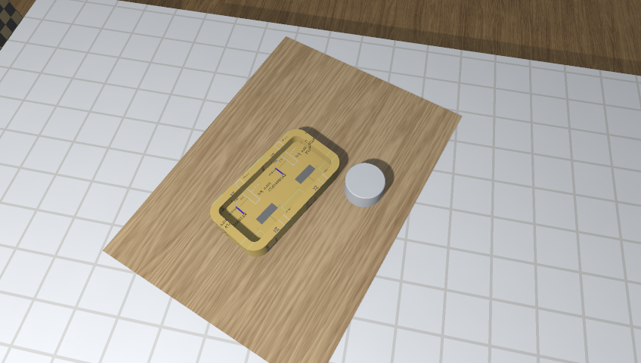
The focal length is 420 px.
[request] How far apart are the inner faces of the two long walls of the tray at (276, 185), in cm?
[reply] 4.7
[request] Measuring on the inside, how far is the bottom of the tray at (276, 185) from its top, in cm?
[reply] 1.1
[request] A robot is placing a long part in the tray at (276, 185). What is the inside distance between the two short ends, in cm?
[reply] 10.4
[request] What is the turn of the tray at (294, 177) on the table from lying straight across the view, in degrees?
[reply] 50
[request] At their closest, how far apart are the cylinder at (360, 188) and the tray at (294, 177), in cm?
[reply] 1.0
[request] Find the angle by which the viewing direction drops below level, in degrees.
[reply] 64
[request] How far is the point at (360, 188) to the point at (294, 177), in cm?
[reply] 6.4
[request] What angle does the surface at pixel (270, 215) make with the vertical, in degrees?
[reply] 90
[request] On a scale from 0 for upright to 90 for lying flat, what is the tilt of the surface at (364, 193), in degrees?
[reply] 89
